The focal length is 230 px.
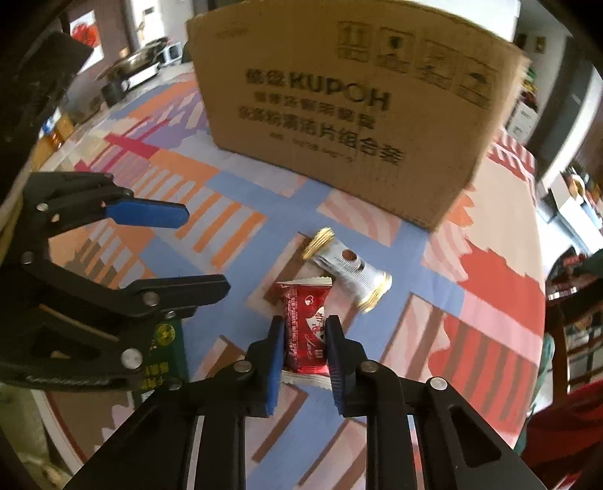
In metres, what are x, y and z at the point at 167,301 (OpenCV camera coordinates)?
(-0.055, 0.017, 0.081)

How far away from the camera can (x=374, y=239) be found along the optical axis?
159 millimetres

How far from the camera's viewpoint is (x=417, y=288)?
0.14 metres

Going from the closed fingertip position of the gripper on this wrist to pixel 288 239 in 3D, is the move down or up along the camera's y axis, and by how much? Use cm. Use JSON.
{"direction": "up", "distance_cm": 5.0}

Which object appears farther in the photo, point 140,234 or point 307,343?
point 140,234

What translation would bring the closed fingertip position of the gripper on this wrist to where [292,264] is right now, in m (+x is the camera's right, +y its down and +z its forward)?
(-0.009, -0.033, 0.021)

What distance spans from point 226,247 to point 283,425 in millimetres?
121

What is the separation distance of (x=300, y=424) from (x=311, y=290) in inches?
2.99

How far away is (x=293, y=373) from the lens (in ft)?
0.35

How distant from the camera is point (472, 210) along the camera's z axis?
0.17 meters

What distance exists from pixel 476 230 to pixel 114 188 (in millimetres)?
276

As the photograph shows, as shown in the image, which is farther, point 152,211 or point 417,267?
point 417,267

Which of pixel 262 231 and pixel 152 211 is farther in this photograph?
pixel 262 231

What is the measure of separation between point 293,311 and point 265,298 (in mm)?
29

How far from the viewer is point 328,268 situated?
14.3cm

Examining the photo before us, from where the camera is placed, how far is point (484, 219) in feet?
0.56

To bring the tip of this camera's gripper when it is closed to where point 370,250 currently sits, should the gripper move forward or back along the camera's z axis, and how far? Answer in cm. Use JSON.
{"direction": "forward", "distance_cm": 2.6}

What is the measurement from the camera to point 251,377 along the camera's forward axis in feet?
0.24

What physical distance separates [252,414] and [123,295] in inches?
2.43

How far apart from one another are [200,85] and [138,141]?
0.653 feet

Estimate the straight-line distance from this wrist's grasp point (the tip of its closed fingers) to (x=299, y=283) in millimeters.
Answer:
24

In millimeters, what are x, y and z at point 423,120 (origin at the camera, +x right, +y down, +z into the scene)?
(62, -73, 95)

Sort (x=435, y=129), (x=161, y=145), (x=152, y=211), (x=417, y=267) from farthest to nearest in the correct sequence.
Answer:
1. (x=161, y=145)
2. (x=417, y=267)
3. (x=152, y=211)
4. (x=435, y=129)

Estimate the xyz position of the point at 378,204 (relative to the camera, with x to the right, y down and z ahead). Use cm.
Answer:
(5.6, -4.2, 16.8)

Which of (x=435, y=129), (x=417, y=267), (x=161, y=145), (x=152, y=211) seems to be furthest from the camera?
(x=161, y=145)

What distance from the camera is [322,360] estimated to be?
0.11 meters

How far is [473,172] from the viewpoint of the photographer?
0.10 metres
